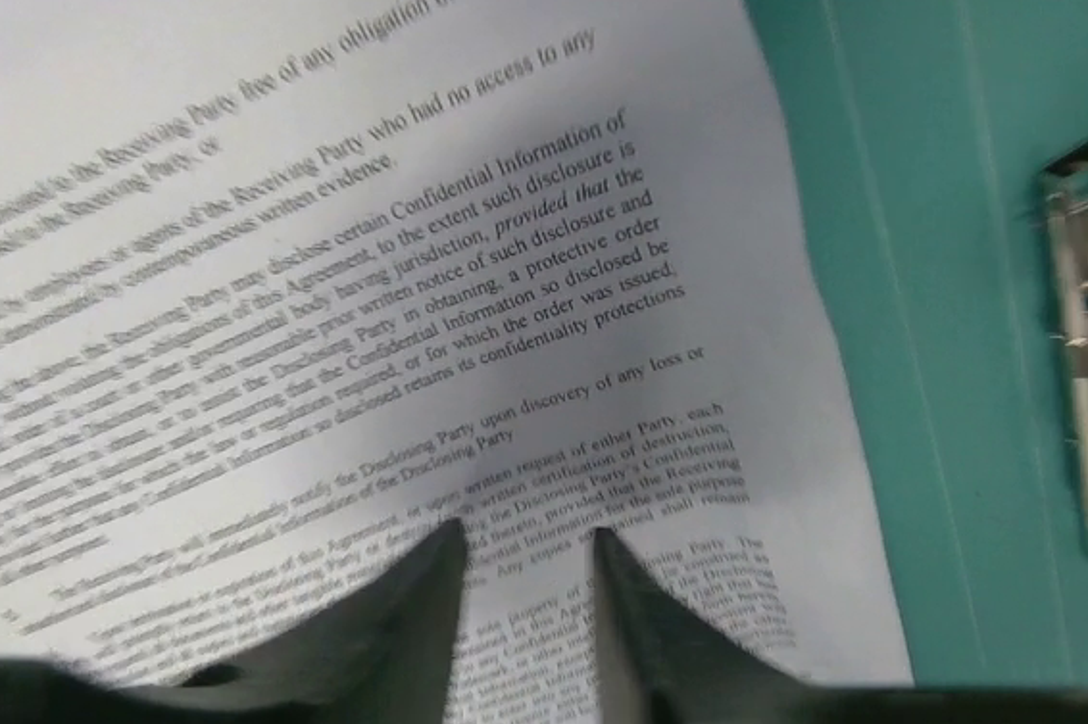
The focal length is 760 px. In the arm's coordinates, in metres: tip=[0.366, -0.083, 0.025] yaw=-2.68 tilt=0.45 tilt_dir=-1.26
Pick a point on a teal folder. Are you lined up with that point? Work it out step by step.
Teal folder: pixel (931, 96)
Where the gripper would land: (523, 511)
Offset right in the picture ≈ 0.070 m
Offset up in the picture ≈ 0.081 m
Picture right, in the arm's axes = (cos(yaw), sin(yaw)) = (cos(-2.68), sin(-2.68)) = (-0.895, -0.445)
Picture up, in the arm's axes = (-sin(yaw), cos(yaw)) = (0.445, -0.895)
Move = offset right × picture right + offset up × picture up = 0.070 × (-0.895, -0.445) + 0.081 × (0.445, -0.895) = (-0.027, -0.104) m
Goal = tip + move = (0.366, -0.083) + (-0.027, -0.104) = (0.339, -0.187) m
Distance to move = √((-0.027)² + (-0.104)²) = 0.107 m
Lined up (within 0.02 m)? 0.107 ≥ 0.02, so no
